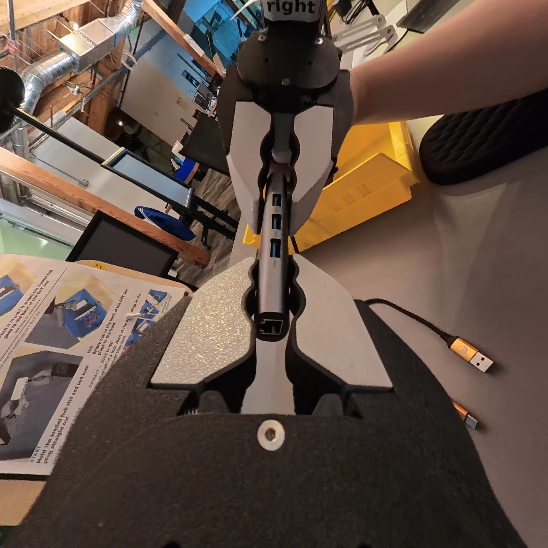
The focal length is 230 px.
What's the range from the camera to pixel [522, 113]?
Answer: 24.3 cm
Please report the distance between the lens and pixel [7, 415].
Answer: 29.3 cm
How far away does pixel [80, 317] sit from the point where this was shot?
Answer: 36.9 cm
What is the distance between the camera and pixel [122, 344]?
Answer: 37.3 cm
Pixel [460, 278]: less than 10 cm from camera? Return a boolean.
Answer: False
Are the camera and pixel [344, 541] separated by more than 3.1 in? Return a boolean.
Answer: False
